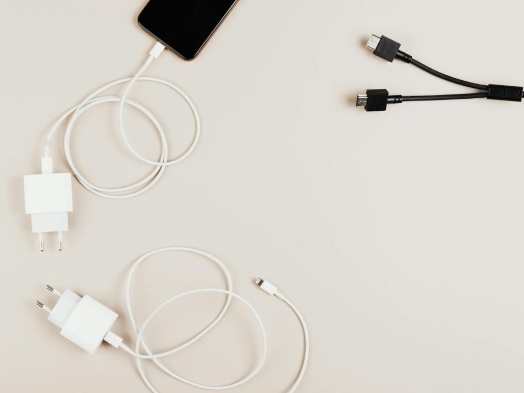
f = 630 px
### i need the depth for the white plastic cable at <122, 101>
Roughly 24.5 in from the viewpoint.

